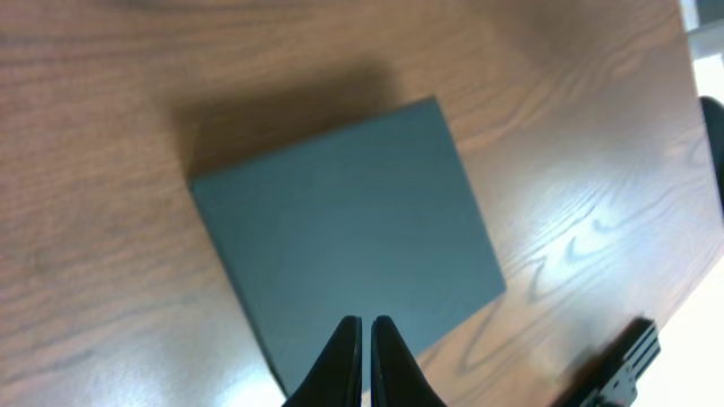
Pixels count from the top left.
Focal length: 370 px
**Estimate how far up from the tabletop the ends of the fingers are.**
Approximately 24.5 centimeters

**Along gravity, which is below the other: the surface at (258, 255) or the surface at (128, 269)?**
The surface at (128, 269)

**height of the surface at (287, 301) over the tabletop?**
Approximately 8.9 centimeters

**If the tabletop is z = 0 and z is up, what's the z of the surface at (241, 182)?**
Approximately 8.6 centimeters

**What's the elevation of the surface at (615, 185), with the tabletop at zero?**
Approximately 0.0 centimeters

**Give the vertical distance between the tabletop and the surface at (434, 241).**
Approximately 9.1 centimeters

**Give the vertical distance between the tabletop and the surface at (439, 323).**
Approximately 9.3 centimeters

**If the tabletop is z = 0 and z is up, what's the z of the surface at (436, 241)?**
Approximately 9.1 centimeters

